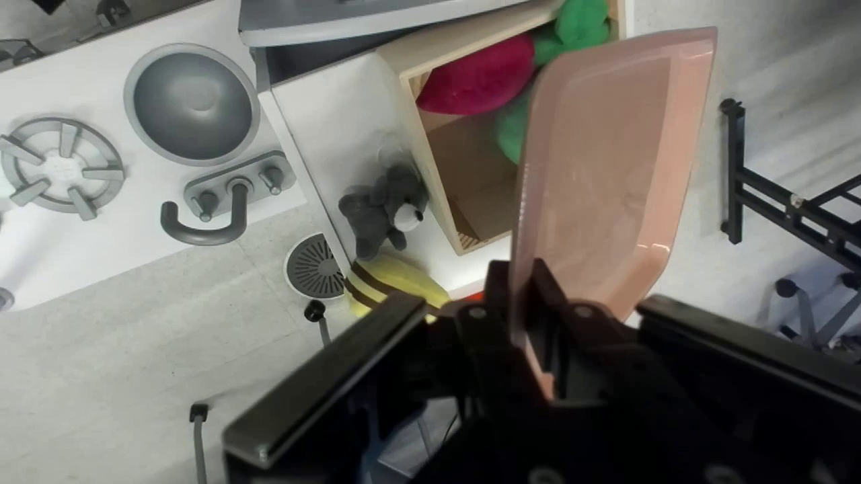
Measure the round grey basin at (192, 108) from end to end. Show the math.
True size ≈ 15.9 cm
Opposite edges: (165, 157), (218, 53)
Size in pixels = √((218 − 165)² + (157 − 53)²) = 117 px
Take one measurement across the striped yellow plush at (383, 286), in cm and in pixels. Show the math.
True size ≈ 7.6 cm
Opposite edges: (345, 284), (445, 290)
Size in pixels = √((445 − 345)² + (290 − 284)²) = 100 px
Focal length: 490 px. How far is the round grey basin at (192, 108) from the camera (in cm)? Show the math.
Depth = focal length × true size / size in pixels = 490 × 15.9 / 117 = 66.6 cm
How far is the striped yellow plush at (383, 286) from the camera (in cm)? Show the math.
Depth = focal length × true size / size in pixels = 490 × 7.6 / 100 = 37.2 cm
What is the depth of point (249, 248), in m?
1.290
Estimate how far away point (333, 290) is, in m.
1.397
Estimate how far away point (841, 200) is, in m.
1.483
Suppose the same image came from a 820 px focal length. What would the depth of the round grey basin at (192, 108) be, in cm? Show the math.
Depth = focal length × true size / size in pixels = 820 × 15.9 / 117 = 111.4 cm
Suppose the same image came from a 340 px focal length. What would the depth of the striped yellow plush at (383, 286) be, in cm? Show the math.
Depth = focal length × true size / size in pixels = 340 × 7.6 / 100 = 25.8 cm
